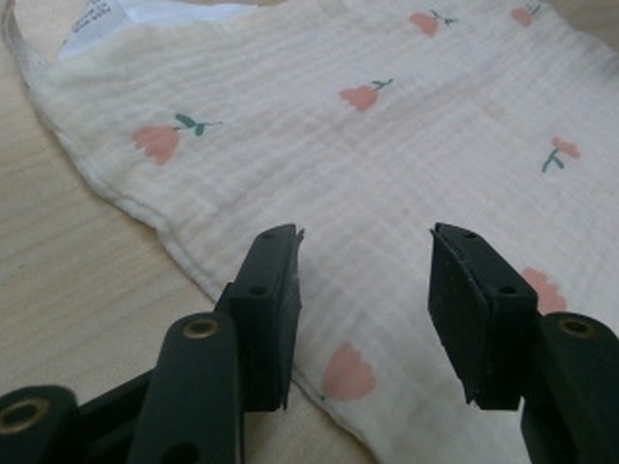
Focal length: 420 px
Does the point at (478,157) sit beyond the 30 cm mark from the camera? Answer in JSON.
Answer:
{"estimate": false}
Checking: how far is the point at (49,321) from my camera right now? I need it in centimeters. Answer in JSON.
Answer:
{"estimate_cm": 10.6}
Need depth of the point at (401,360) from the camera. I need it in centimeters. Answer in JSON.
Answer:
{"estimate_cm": 11.8}
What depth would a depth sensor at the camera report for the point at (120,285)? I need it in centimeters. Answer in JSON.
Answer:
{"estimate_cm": 11.4}
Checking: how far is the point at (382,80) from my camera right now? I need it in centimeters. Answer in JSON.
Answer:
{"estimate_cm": 18.3}
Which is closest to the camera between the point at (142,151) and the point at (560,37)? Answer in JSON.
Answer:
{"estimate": "point at (142,151)"}
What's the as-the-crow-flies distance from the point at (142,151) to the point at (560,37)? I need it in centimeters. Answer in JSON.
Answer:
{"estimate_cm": 24.3}
